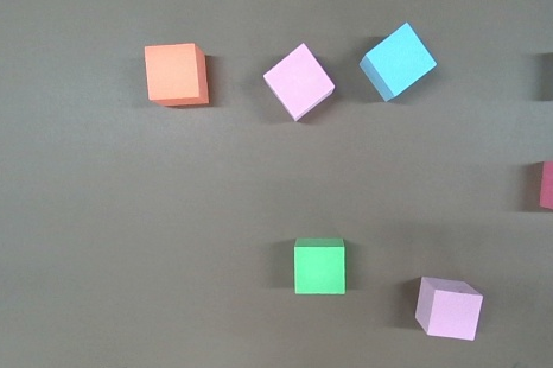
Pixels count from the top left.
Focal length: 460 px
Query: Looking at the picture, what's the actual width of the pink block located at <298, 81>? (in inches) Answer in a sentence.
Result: The real width of the pink block located at <298, 81> is roughly 2.4 inches.
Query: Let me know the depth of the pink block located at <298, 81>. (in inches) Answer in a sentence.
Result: Relative to the camera, the pink block located at <298, 81> sits at a depth of 21.2 inches.
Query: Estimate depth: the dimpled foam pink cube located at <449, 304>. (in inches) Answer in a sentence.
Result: In camera coordinates, the dimpled foam pink cube located at <449, 304> has a depth of 22.3 inches.
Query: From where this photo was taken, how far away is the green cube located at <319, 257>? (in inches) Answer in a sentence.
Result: The depth of the green cube located at <319, 257> is 22.3 inches.
